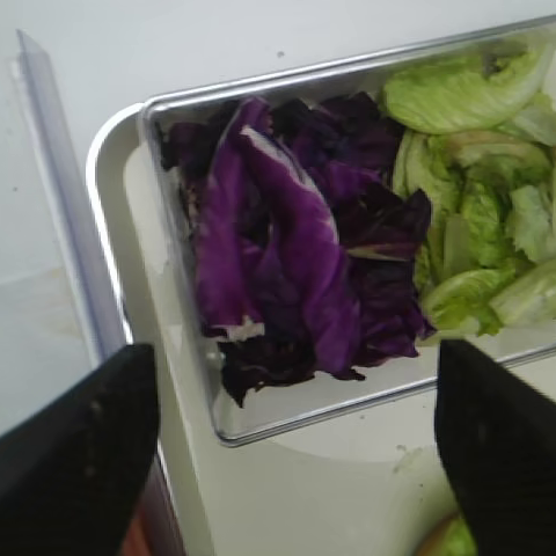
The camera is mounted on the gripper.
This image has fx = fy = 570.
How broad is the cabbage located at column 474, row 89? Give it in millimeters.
32

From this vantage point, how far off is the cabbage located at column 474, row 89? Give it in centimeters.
24.8

